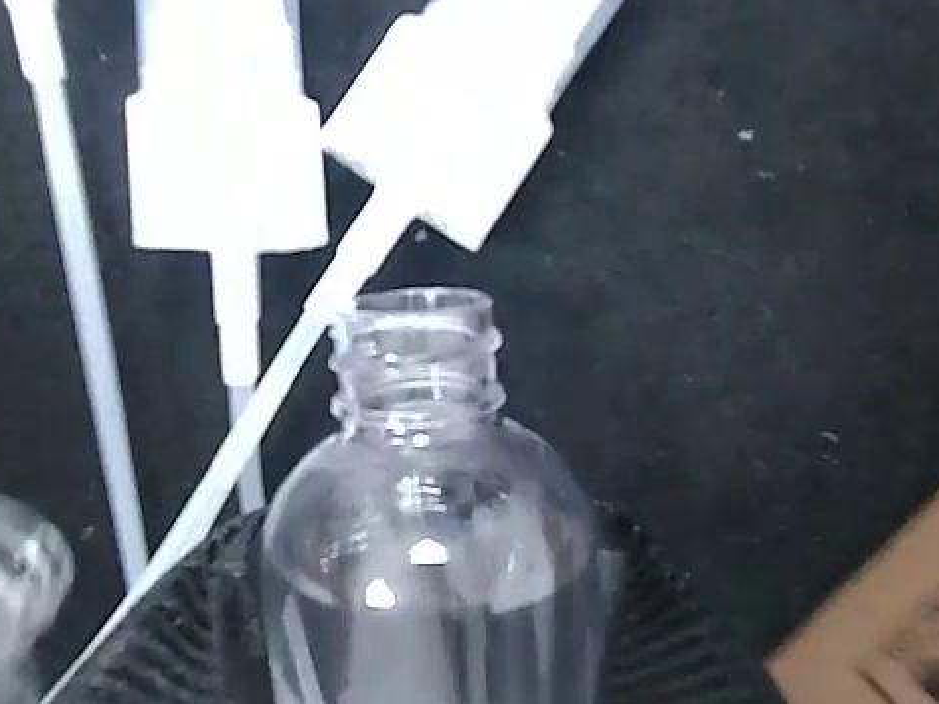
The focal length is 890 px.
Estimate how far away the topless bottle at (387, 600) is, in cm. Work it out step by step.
True size ~ 4.5 cm
Edges: (261, 600), (613, 600)
Size in pixels = 613 - 261 = 352 px
Depth = focal length * true size / size in pixels = 890 * 4.5 / 352 = 11.4 cm
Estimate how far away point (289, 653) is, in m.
0.109
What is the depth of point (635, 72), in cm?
11.7
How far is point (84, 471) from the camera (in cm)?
12.9
